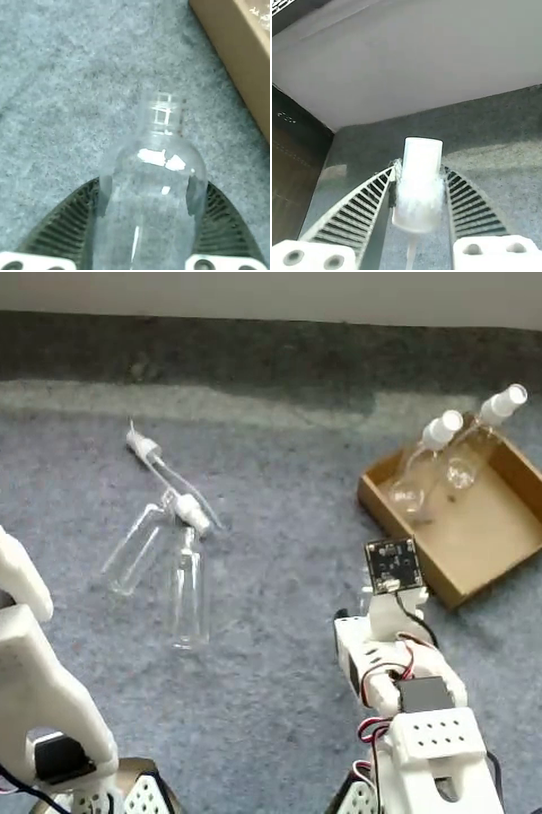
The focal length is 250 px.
Of the tube at (420, 180) and the point at (397, 63), the camera is farther from the point at (397, 63).
Of the point at (446, 181) and the point at (486, 76), the more distant from the viewpoint is the point at (486, 76).
The point at (444, 122) is at a depth of 19.0 inches.
The tube at (420, 180) and the point at (486, 76) sit about 13.6 inches from each other.
As far as I can tell, the point at (417, 153) is 4.9 inches from the camera.
The point at (327, 189) is at a depth of 21.3 inches.
A string stretched from the point at (289, 91) to the point at (397, 63) would measure 9.5 inches.
